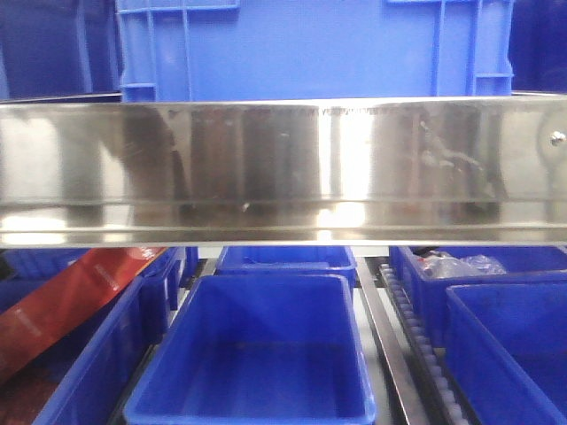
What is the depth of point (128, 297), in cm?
84.7
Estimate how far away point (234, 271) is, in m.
0.978
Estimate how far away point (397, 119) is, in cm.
28.5
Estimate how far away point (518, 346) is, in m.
0.909
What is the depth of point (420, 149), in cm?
29.0
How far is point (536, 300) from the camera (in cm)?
88.9
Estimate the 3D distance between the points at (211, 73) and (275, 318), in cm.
70.8
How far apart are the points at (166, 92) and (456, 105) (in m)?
0.218
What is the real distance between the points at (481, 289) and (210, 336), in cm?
58.4
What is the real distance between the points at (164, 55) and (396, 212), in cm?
21.9
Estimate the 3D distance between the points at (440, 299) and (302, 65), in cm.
74.8
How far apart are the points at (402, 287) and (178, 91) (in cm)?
102.8
